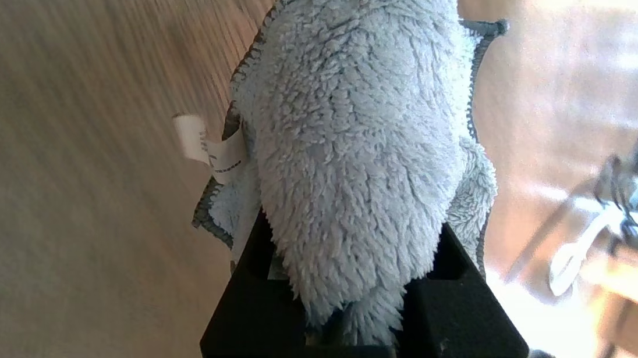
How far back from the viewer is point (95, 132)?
0.188 metres

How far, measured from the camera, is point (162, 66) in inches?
7.81

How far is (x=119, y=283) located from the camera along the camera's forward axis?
22.6 cm

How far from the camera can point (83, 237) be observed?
20.3cm

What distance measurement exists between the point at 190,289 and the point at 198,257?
25 millimetres

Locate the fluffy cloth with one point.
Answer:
[357,114]

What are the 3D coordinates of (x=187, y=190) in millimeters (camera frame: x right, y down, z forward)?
(-83, 8, 237)

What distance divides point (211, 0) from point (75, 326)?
0.658 ft

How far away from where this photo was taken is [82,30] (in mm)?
166

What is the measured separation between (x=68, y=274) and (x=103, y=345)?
0.193ft

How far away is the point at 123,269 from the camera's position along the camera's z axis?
22.5 centimetres

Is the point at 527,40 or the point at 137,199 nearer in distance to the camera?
the point at 137,199

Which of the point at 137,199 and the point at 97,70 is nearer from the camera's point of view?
the point at 97,70

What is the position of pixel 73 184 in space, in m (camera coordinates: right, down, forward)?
(-0.126, 0.003, 0.191)

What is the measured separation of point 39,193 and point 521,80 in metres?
0.557

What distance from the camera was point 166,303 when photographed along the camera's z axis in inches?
9.97

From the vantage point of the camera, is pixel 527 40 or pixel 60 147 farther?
pixel 527 40

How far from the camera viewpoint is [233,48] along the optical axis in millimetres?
222
